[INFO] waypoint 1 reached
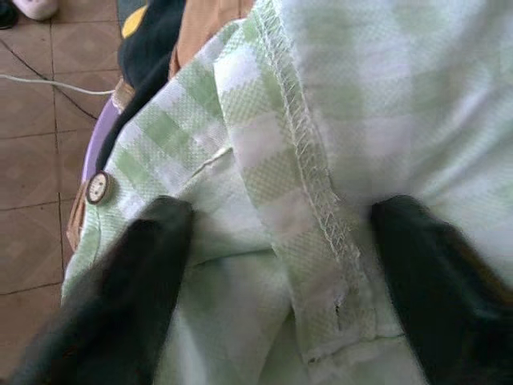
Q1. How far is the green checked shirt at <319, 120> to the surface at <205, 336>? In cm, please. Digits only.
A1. 7

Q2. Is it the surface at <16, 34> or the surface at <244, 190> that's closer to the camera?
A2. surface at <244, 190>

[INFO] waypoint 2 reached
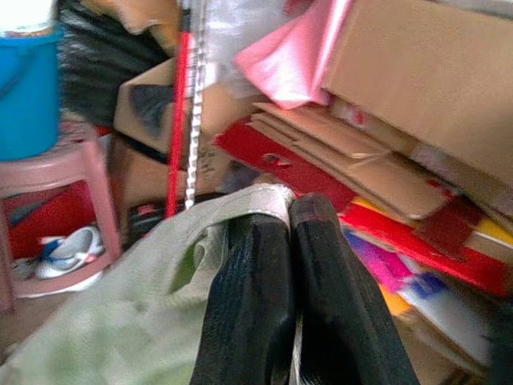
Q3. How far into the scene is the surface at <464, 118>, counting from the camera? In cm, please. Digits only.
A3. 45

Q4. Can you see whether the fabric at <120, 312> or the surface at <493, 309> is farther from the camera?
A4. surface at <493, 309>

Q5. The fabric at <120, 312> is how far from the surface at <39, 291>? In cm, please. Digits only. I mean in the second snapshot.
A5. 92

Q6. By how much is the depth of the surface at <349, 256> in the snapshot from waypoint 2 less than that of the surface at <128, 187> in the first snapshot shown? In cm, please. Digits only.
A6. 4

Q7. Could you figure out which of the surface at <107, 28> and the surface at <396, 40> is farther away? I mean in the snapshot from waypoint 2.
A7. surface at <107, 28>

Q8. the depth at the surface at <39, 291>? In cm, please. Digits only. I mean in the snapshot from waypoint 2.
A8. 84

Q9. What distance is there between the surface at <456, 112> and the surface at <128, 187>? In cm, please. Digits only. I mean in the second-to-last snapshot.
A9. 10

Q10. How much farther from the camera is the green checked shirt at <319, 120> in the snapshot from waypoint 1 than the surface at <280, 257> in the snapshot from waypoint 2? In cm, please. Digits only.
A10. 2

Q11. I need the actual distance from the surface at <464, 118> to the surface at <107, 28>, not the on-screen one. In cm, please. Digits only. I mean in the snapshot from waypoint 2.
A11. 81

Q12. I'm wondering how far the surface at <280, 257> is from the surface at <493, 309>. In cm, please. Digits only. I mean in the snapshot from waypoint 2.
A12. 48

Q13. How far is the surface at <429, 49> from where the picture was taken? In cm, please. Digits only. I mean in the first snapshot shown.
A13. 9

